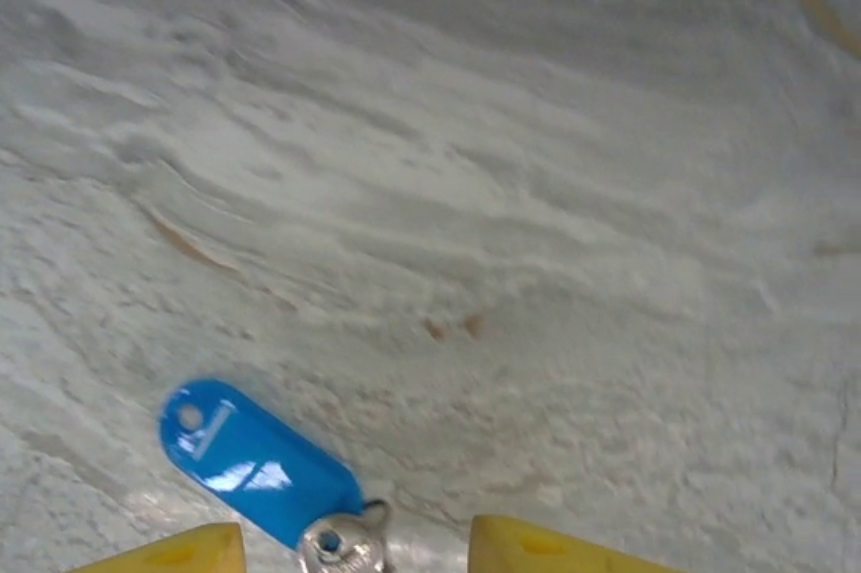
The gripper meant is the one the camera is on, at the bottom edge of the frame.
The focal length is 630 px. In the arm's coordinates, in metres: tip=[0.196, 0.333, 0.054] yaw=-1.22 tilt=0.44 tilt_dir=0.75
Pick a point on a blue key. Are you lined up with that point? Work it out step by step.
Blue key: at (256, 461)
Where the gripper would land: (390, 475)
Gap right in the picture ≈ -0.027 m
Gap up in the picture ≈ 0.004 m
Picture right, in the arm's axes = (cos(yaw), sin(yaw)) = (cos(-1.22), sin(-1.22)) = (0.344, -0.939)
Picture up, in the arm's axes = (-sin(yaw), cos(yaw)) = (0.939, 0.344)
Move = gap right × picture right + gap up × picture up = -0.027 × (0.344, -0.939) + 0.004 × (0.939, 0.344) = (-0.006, 0.027) m
Goal = tip + move = (0.196, 0.333) + (-0.006, 0.027) = (0.190, 0.360) m
Length of the move = √((-0.006)² + 0.027²) = 0.028 m
Lined up (within 0.02 m)? 0.028 ≥ 0.02, so no
